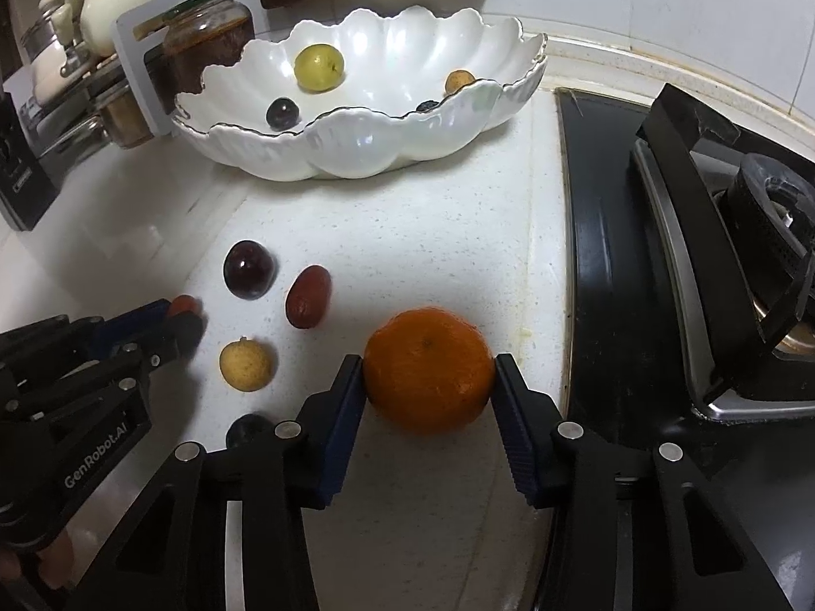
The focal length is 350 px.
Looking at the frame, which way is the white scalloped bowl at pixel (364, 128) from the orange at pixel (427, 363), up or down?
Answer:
up
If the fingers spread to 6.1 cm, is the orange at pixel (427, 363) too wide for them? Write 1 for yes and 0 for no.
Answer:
0
